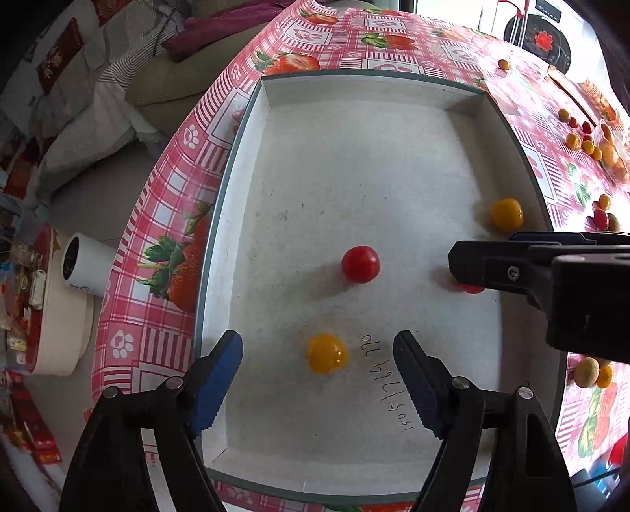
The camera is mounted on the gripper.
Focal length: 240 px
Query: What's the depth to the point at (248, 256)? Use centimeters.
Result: ~14.9 cm
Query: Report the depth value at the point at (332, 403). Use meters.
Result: ~0.118 m
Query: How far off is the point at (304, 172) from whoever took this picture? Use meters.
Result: ~0.161 m
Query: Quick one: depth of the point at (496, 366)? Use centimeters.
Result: ~11.0 cm
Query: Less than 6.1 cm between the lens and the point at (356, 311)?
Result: Nope
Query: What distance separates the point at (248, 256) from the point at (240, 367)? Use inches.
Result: ~2.7 in
